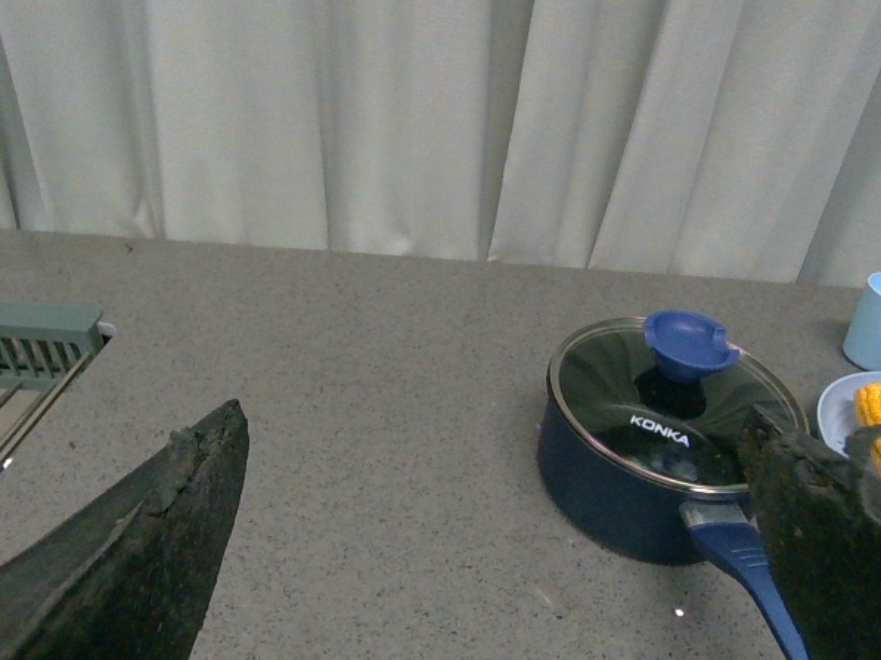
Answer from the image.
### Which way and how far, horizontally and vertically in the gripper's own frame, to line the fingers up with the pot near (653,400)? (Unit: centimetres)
right by 13.6, down by 17.9

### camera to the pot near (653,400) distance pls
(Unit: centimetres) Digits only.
39.3

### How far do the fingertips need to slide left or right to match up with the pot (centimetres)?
right by 13.6

